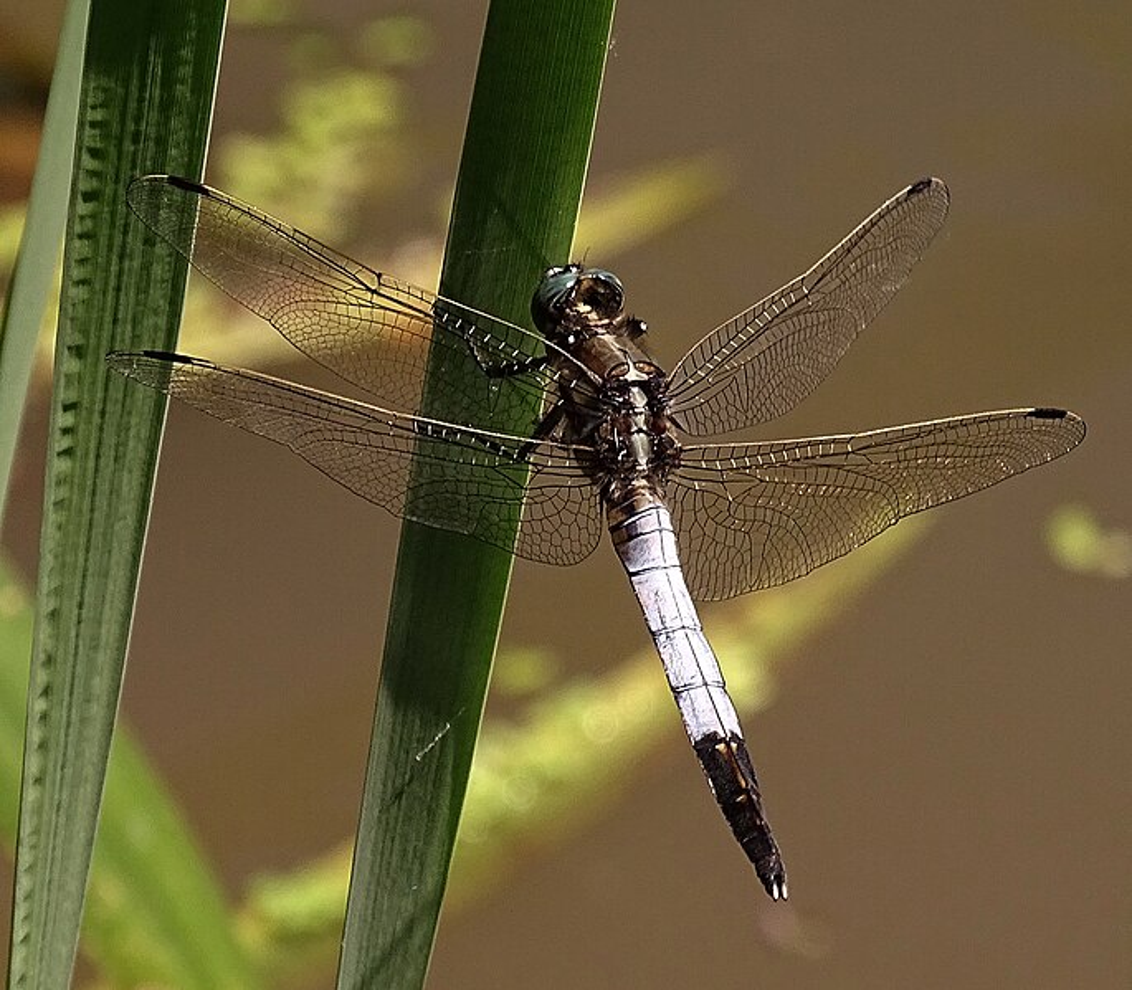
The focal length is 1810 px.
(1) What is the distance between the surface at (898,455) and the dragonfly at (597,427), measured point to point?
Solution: 22 millimeters.
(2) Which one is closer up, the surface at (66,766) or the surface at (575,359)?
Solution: The surface at (66,766).
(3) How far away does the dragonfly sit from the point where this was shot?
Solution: 131 millimeters.
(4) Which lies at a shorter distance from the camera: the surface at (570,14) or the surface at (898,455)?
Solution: The surface at (570,14).
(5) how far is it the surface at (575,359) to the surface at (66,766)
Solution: 49 millimeters.
